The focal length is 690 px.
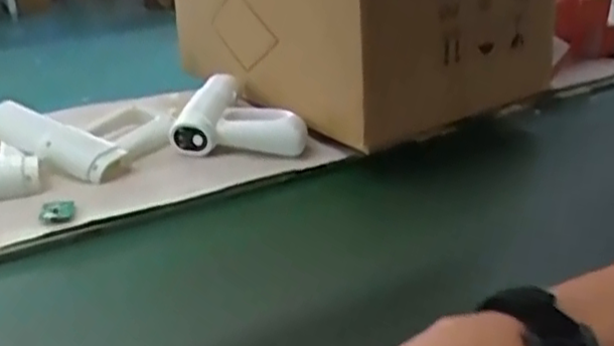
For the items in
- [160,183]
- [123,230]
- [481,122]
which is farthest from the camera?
[481,122]

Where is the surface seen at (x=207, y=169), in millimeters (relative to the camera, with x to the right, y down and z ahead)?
(-127, -5, 883)

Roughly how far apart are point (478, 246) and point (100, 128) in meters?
0.572

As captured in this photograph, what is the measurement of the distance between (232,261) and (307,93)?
28.6 centimetres

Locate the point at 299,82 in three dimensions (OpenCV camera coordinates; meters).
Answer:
(-0.011, -0.128, 0.983)

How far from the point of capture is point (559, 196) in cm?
98.5

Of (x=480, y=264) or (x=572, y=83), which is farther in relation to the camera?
(x=572, y=83)

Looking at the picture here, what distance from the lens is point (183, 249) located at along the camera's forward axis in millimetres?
805

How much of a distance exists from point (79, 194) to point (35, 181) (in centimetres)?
5.5

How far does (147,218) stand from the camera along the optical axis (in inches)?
31.87

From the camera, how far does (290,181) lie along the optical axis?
87.8 centimetres

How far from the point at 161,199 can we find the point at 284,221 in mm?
154

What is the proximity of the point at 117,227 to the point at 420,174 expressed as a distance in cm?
40.4

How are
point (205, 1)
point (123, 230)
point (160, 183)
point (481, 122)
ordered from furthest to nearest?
point (205, 1) → point (481, 122) → point (160, 183) → point (123, 230)

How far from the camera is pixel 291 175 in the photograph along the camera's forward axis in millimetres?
875

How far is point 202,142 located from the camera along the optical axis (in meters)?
0.915

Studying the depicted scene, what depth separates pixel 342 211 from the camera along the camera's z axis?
3.055 feet

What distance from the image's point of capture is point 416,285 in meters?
1.010

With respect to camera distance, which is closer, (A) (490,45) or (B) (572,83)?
(A) (490,45)

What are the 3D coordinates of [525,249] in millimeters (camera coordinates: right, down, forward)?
(322, 113, 1018)

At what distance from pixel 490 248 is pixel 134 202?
51.4 centimetres

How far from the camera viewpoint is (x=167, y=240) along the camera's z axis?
0.801 m

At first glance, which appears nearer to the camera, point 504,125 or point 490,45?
point 490,45
